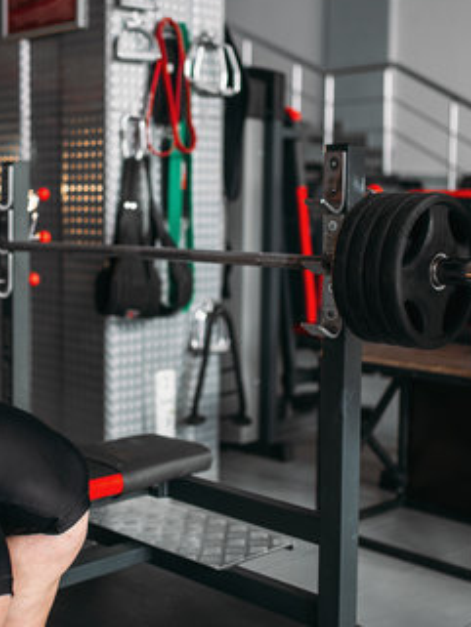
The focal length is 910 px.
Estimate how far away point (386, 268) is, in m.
1.56
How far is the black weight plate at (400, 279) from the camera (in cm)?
153.6
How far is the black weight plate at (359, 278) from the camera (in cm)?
158.3
